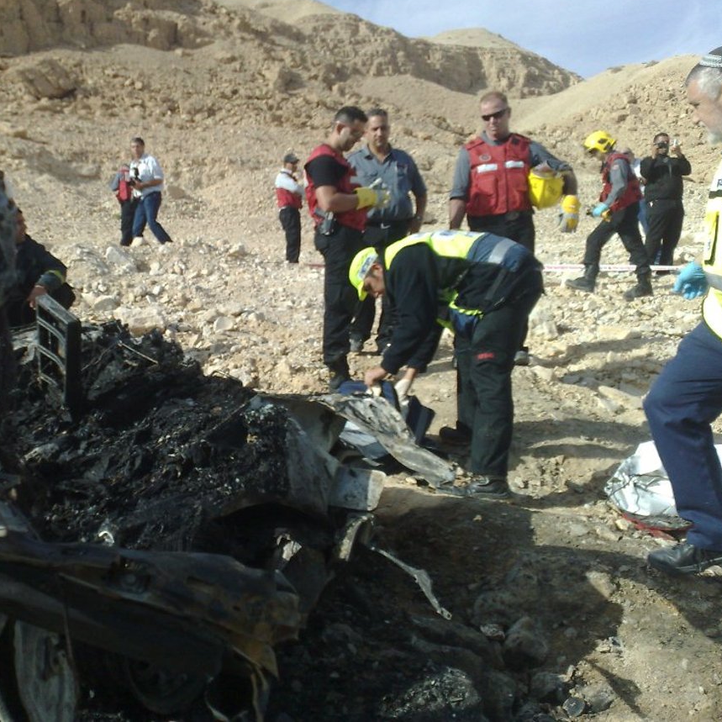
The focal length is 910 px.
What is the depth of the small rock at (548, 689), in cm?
337.3
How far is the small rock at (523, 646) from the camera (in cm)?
355.1
